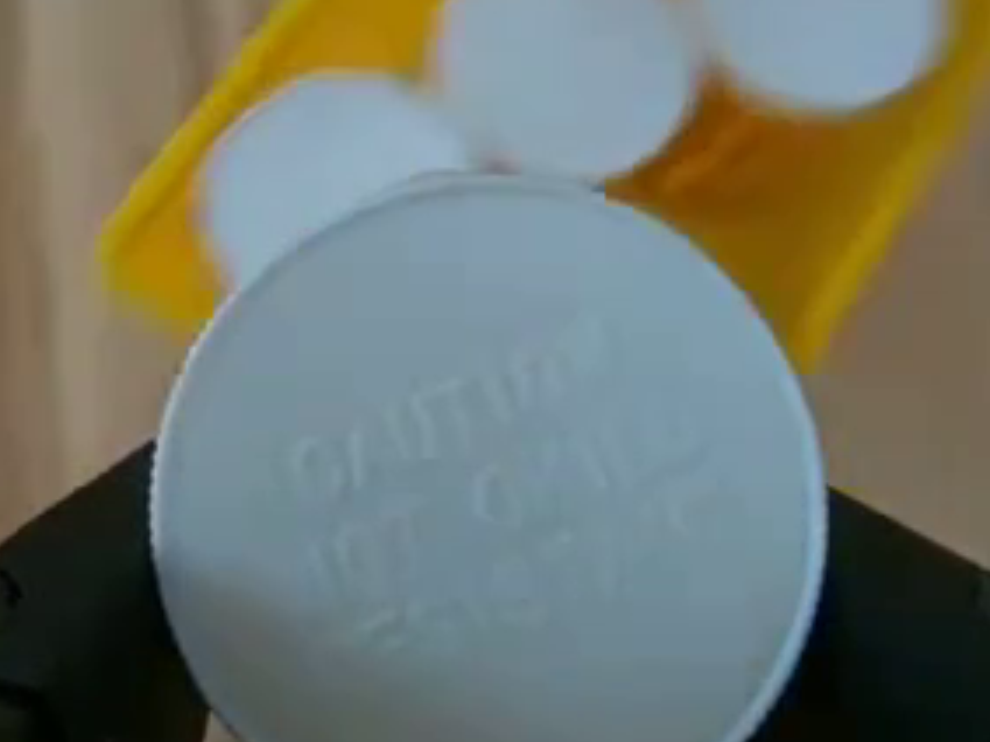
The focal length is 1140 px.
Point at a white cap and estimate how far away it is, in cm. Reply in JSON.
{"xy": [488, 502], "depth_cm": 7.6}
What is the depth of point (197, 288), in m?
0.20
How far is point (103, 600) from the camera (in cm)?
6.9
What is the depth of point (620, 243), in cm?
7.8
